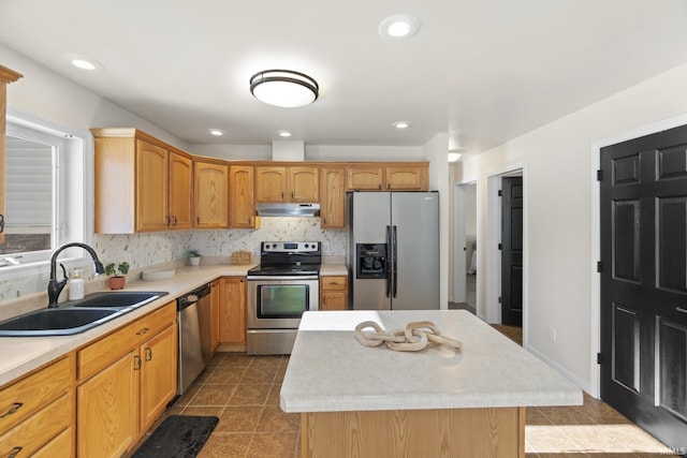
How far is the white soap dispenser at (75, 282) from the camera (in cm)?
211.5
